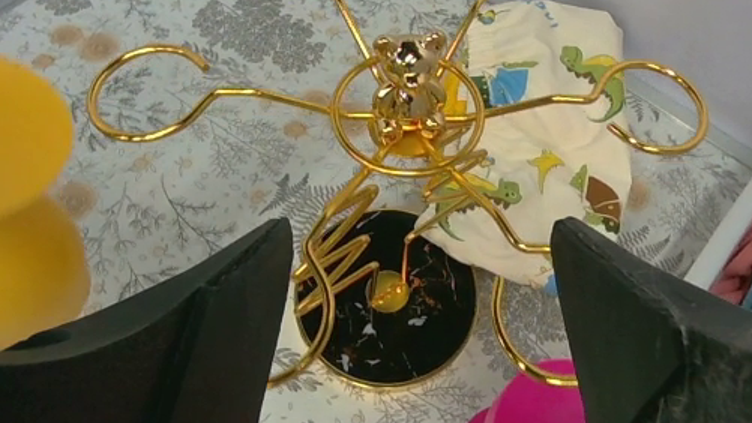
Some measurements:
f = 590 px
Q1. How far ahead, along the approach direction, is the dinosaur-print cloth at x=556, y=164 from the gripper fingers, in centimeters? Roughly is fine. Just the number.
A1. 26

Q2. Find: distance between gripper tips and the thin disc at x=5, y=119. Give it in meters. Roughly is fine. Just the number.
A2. 0.17

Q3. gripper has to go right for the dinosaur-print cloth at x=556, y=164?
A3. Yep.

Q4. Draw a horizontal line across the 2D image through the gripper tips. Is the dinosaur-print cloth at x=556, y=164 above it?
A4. Yep.

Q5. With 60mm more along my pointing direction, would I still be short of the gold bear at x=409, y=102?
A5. Yep.

